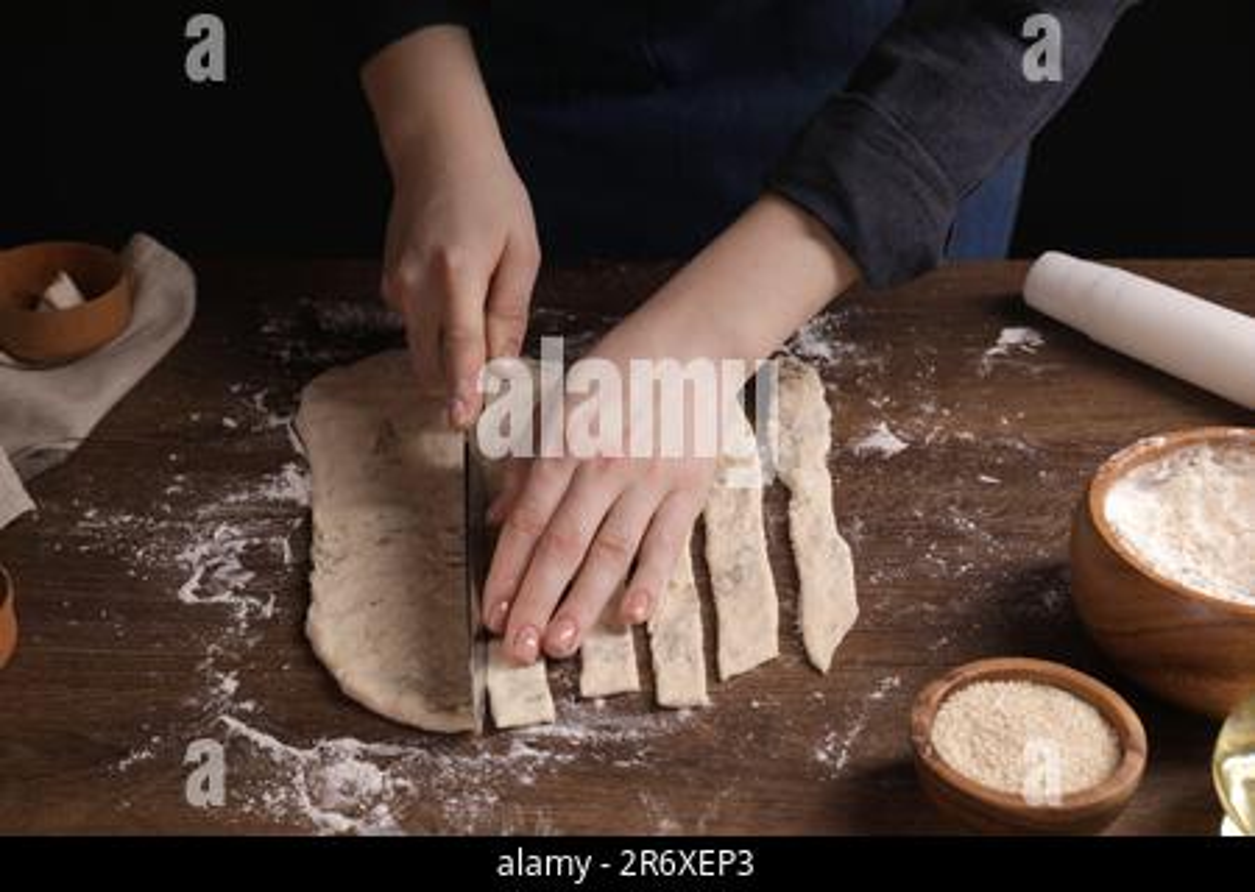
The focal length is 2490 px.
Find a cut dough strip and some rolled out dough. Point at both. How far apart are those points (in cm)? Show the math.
Cut dough strip: at (812, 514), depth ≈ 132.7 cm
Rolled out dough: at (389, 544), depth ≈ 132.5 cm
Offset in the image plane ≈ 22.6 cm
Depth offset = 132.7 − 132.5 = 0.2 cm
Total distance = √(offset in the image plane² + depth offset²) = √(22.6² + 0.2²) = 22.6 cm
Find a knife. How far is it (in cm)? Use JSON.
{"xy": [475, 567], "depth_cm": 129.2}
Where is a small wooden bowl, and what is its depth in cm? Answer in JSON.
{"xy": [1013, 806], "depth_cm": 110.4}
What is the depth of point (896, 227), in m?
1.344
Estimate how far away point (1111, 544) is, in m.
1.180
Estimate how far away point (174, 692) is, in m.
1.226
